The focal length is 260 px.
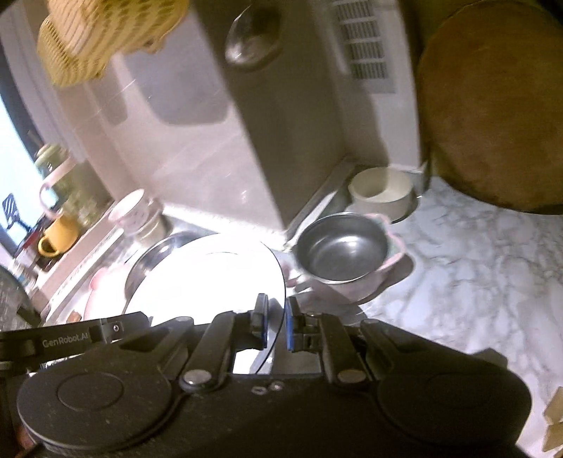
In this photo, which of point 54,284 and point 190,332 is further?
point 54,284

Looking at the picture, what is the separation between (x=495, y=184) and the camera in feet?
1.132

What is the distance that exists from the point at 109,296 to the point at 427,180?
2.492 feet

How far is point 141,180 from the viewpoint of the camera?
0.616 metres

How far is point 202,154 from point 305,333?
0.337 m

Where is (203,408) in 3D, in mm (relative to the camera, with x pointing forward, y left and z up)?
(46, 15, -36)

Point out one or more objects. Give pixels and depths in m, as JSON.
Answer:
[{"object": "pink dish", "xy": [386, 260], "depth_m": 0.305}]

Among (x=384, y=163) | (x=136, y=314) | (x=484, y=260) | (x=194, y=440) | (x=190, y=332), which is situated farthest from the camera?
(x=384, y=163)

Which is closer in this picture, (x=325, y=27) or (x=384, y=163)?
(x=325, y=27)

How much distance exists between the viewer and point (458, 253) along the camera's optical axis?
0.345 metres

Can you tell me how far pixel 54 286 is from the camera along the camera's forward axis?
0.499 meters

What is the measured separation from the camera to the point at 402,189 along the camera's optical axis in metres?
0.456

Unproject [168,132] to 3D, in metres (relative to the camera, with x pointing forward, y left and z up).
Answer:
(0.377, 0.175, 0.172)

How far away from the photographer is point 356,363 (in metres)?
0.062

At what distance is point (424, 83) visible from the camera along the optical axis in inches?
12.09

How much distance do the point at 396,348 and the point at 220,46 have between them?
301 mm

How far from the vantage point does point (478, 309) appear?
0.272 m

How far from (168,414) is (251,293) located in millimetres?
130
